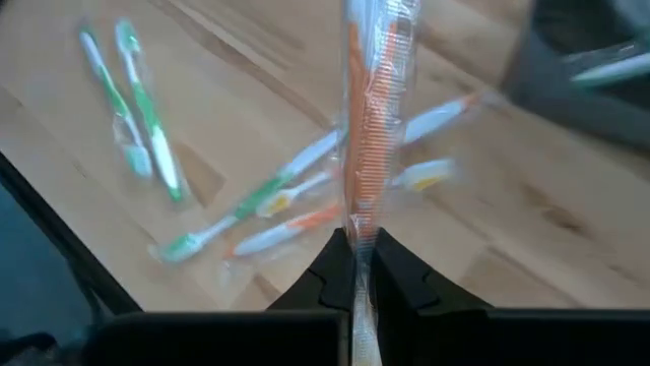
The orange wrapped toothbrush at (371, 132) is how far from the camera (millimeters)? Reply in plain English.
From where the picture was taken, the orange wrapped toothbrush at (371, 132) is about 89 mm away.
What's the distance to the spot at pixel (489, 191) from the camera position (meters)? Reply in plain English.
The camera is separated from the spot at pixel (489, 191) by 0.232 m.
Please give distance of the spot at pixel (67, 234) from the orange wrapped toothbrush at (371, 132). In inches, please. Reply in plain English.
Straight-line distance, the spot at pixel (67, 234) to the orange wrapped toothbrush at (371, 132): 13.5 in.
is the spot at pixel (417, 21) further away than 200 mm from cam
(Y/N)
Y
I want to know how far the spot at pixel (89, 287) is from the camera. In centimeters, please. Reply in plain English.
From where the picture was taken, the spot at pixel (89, 287) is about 29.2 cm away.
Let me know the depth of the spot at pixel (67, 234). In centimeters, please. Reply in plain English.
The spot at pixel (67, 234) lies at roughly 30.6 cm from the camera.
